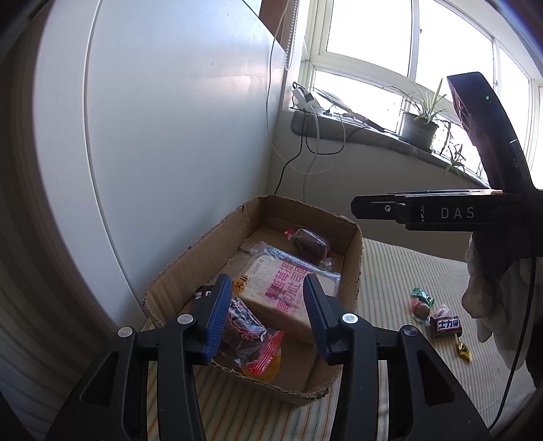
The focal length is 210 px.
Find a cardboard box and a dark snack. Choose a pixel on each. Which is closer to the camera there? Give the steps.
Cardboard box: at (304, 379), depth ≈ 15.8 cm
Dark snack: at (312, 245), depth ≈ 29.0 cm
Comparison: 15.8 < 29.0
Answer: cardboard box
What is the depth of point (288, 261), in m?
0.237
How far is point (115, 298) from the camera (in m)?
0.135
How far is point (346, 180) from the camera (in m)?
0.640
